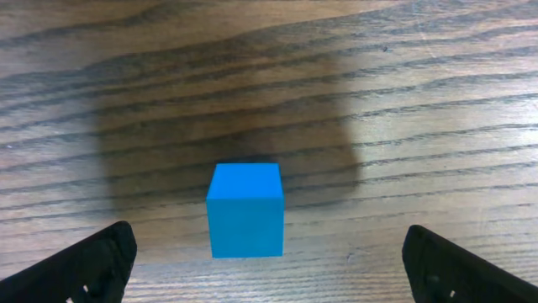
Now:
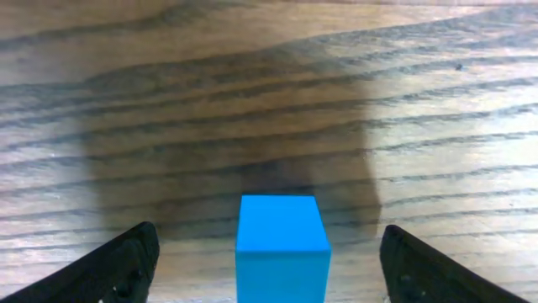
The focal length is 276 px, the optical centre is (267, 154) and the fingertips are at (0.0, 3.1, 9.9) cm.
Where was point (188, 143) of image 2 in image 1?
[169, 119]
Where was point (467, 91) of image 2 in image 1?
[395, 69]
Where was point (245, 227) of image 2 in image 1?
[216, 185]
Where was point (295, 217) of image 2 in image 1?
[258, 177]
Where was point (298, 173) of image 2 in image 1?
[261, 143]
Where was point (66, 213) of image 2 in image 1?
[68, 184]
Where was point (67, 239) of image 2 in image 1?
[69, 208]
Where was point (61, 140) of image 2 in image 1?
[64, 120]
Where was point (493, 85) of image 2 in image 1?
[414, 63]
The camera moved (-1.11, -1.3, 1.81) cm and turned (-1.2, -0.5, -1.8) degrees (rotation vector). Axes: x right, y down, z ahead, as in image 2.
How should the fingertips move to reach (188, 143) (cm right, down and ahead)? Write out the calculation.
In image 1: (169, 119)
Lens distortion: small
Corrected for the turn = (169, 119) rotated by (1.2, 0.5, 1.8) degrees = (173, 110)
Parallax in y = 110 − 143 = -33 px
Pixels from centre = 110 − 154 = -44 px
Depth = (focal length × move down − pixels from centre × move ahead) / parallax = (276 × (-1.3) − (-44) × 1.81) / (-33) = (-358.8 − (-79.64)) / (-33) = -279.16 / (-33) = 8.5 cm
Right of the camera = (x − centre x) × depth / focal length = (188 − 267) × 8.5 / 276 = -2.4 cm
Down from the camera = (y − centre y) × depth / focal length = (143 − 154) × 8.5 / 276 = -0.3 cm
Offset = (right, down, depth) − fingertips = (-2.4, -0.3, 8.5) − (0.0, 3.1, 9.9) = (-2.4, -3.4, -1.4) cm
Between the fingers? no
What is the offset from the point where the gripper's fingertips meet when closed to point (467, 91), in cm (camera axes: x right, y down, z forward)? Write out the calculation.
In image 1: (395, 69)
Lens distortion: small
Corrected for the turn = (395, 69) rotated by (1.2, 0.5, 1.8) degrees = (402, 66)
Parallax in x = 402 − 467 = -65 px
Pixels from centre = 402 − 267 = 135 px
Depth = (focal length × move right − pixels from centre × move ahead) / parallax = (276 × (-1.11) − 135 × 1.81) / (-65) = (-306.36 − 244.35) / (-65) = -550.71 / (-65) = 8.5 cm
Right of the camera = (x − centre x) × depth / focal length = (467 − 267) × 8.5 / 276 = 6.2 cm
Down from the camera = (y − centre y) × depth / focal length = (91 − 154) × 8.5 / 276 = -1.9 cm
Offset = (right, down, depth) − fingertips = (6.2, -1.9, 8.5) − (0.0, 3.1, 9.9) = (6.2, -5.0, -1.4) cm
Between the fingers? no
